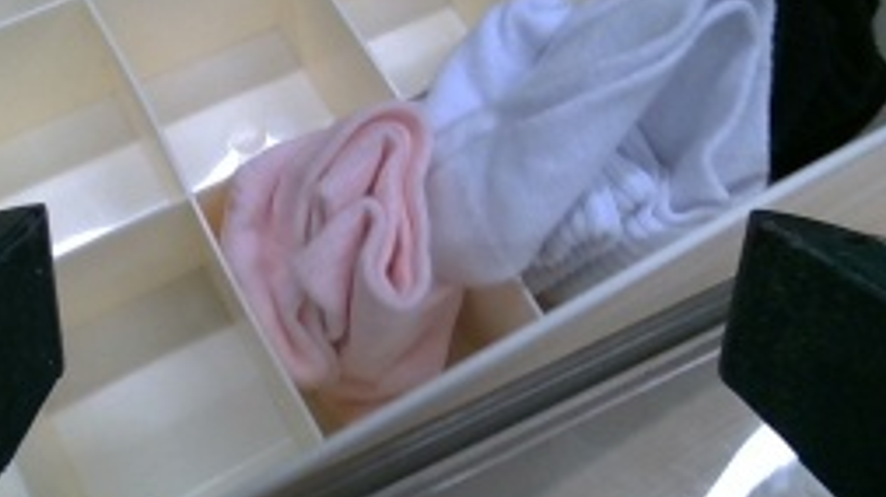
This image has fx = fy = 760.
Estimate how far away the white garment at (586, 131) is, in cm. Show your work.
Actual span ≈ 7.3 cm
Endpoints: (433, 161), (770, 97)
Span in pixels = sqrt((770 - 433)^2 + (161 - 97)^2) = 343 px
Depth = focal length * actual span / span in pixels = 760 * 7.3 / 343 = 16.2 cm
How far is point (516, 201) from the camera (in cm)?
16.0
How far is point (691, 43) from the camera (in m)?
0.152
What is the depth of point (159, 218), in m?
0.177
